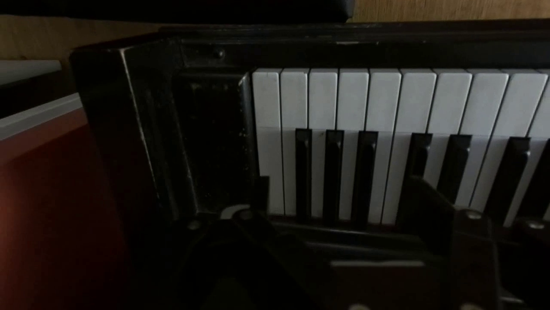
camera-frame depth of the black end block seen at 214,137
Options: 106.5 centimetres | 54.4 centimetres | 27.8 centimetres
27.8 centimetres
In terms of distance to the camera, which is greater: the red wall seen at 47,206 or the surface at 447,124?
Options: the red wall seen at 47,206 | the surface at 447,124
the red wall seen at 47,206
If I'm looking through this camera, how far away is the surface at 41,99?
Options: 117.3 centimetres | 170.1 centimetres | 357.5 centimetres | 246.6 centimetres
117.3 centimetres
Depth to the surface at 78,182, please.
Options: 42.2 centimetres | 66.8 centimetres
42.2 centimetres
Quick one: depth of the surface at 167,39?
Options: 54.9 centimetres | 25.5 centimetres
25.5 centimetres
